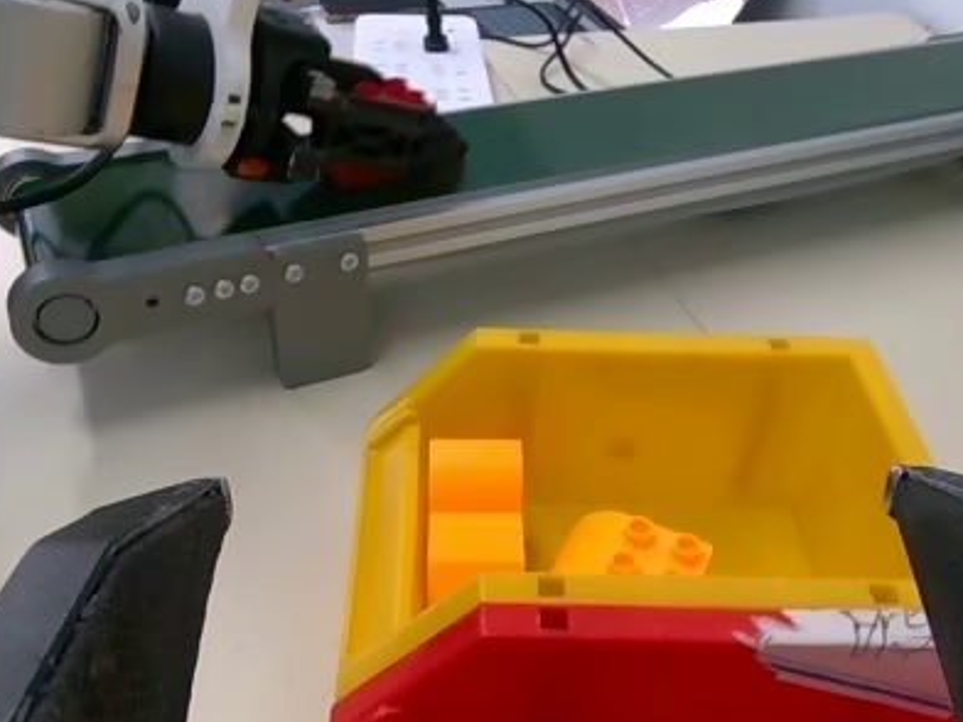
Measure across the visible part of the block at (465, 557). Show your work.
True size ≈ 3.0 cm
Endpoints: (427, 558), (523, 556)
Apparent size = √((523 - 427)² + (558 - 556)²) = 96 px
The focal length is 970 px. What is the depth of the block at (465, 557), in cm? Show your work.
Distance = focal length · true size / apparent size = 970 · 3.0 / 96 = 30.3 cm
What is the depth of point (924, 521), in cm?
9.6
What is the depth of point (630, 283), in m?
0.50
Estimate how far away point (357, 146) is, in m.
0.38
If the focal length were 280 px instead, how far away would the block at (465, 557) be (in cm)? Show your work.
Distance = focal length · true size / apparent size = 280 · 3.0 / 96 = 8.8 cm
